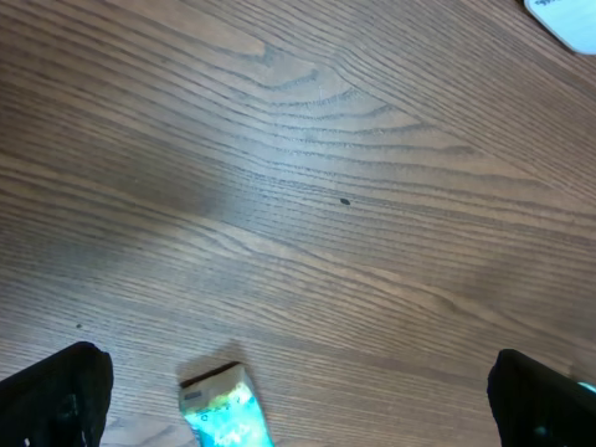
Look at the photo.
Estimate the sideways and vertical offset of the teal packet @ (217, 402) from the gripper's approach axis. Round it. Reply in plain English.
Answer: To line the gripper up with the teal packet @ (217, 402) in its own frame, it should move 5 centimeters left and 16 centimeters down.
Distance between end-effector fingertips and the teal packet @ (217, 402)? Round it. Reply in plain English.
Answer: The Euclidean distance from the gripper fingertips to the teal packet @ (217, 402) is 21 centimeters.
